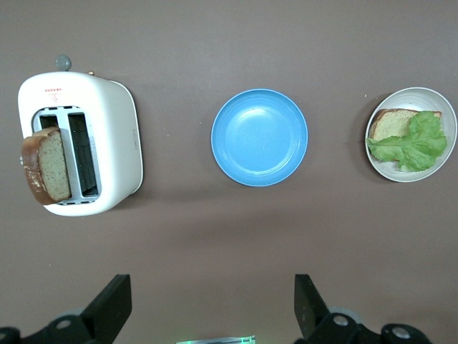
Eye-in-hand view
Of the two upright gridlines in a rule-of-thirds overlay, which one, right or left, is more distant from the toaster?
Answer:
right
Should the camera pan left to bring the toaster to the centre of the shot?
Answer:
yes
